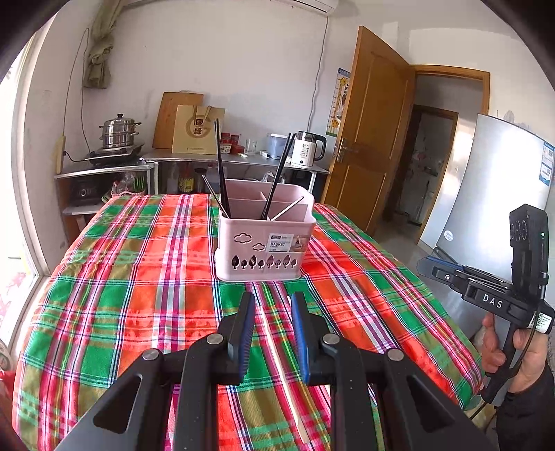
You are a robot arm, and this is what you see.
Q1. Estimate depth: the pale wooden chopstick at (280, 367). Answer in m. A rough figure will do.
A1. About 0.22 m.

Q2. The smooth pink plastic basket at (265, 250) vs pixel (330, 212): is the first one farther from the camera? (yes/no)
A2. No

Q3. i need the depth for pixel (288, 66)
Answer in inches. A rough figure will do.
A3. Roughly 50 in.

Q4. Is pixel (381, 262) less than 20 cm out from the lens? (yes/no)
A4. No

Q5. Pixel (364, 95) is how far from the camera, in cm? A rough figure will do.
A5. The depth is 115 cm.

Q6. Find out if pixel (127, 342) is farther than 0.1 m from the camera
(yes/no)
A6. Yes

